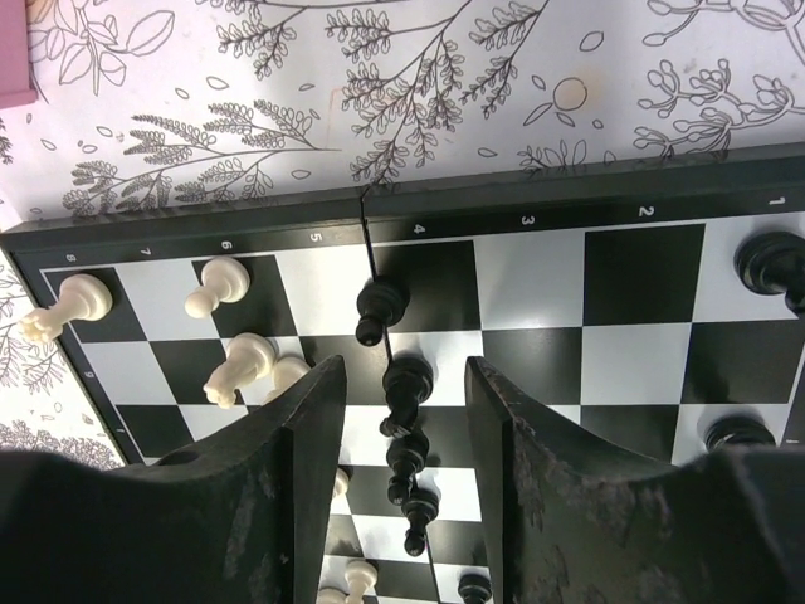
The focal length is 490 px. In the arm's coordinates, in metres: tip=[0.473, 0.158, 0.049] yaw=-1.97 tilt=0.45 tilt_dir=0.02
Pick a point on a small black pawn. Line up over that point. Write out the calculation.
Small black pawn: pixel (381, 301)
Going straight down, the gripper lands at: (413, 338)
Offset right in the picture: about -0.009 m
Offset up in the picture: about 0.018 m
Picture right, in the arm's axes = (cos(yaw), sin(yaw)) = (cos(-1.97), sin(-1.97)) = (-0.389, -0.921)
Picture up, in the arm's axes = (-sin(yaw), cos(yaw)) = (0.921, -0.389)
Move = offset right * picture right + offset up * picture up = -0.009 * (-0.389, -0.921) + 0.018 * (0.921, -0.389) = (0.020, 0.001) m
New position = tip + move = (0.473, 0.158) + (0.020, 0.001) = (0.493, 0.159) m
Distance to move = sqrt(0.020^2 + 0.001^2) = 0.02002 m
Lined up already (within 0.02 m)? 0.02002 >= 0.02, so no
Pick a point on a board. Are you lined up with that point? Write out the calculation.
Board: pixel (605, 298)
Going straight down, the gripper lands at: (413, 338)
Offset right in the picture: about 0.059 m
Offset up in the picture: about 0.020 m
Picture right, in the arm's axes = (cos(yaw), sin(yaw)) = (cos(-1.97), sin(-1.97)) = (-0.389, -0.921)
Picture up, in the arm's axes = (-sin(yaw), cos(yaw)) = (0.921, -0.389)
Move = offset right * picture right + offset up * picture up = 0.059 * (-0.389, -0.921) + 0.020 * (0.921, -0.389) = (-0.005, -0.062) m
New position = tip + move = (0.473, 0.158) + (-0.005, -0.062) = (0.468, 0.096) m
Distance to move = sqrt((-0.005)^2 + (-0.062)^2) = 0.062 m
Lined up (within 0.02 m)? 0.062 >= 0.02, so no
